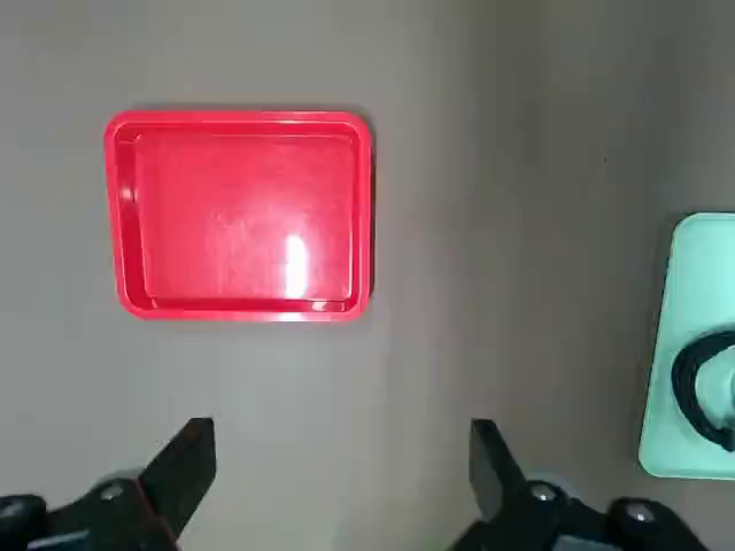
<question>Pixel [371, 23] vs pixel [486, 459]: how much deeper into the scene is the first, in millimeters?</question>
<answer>432 mm</answer>
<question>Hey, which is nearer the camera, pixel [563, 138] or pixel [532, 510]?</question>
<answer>pixel [532, 510]</answer>
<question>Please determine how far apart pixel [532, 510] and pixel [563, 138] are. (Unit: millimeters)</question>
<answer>574 mm</answer>
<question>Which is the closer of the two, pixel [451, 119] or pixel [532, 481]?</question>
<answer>pixel [532, 481]</answer>
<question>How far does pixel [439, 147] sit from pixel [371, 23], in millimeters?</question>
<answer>173 mm</answer>
